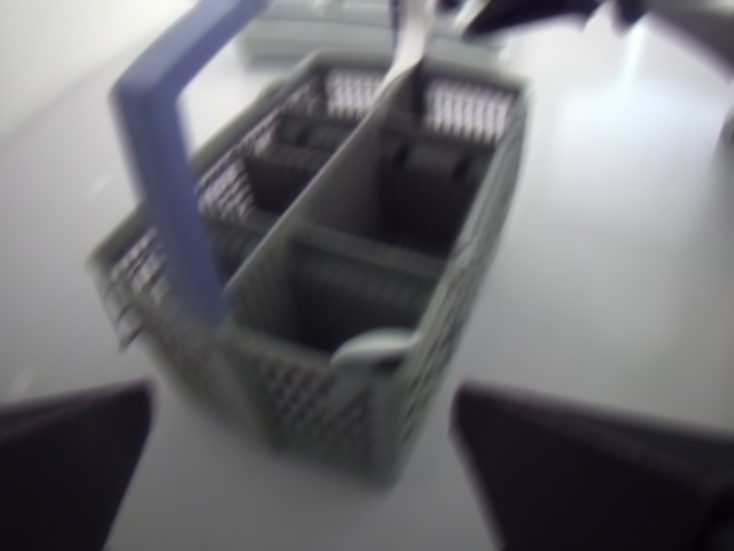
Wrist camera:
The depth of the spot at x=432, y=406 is 0.271 metres.
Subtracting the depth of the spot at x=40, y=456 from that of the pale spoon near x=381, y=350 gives 0.089 metres.
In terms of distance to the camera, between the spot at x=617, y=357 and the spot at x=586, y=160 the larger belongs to the spot at x=586, y=160.
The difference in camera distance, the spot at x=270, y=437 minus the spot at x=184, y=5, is -0.608 metres.
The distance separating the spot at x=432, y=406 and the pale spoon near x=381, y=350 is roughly 0.138 metres.
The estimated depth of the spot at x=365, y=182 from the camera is 0.270 metres.
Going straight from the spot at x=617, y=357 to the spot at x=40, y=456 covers 0.307 metres.
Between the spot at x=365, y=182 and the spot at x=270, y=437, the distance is 0.142 metres.
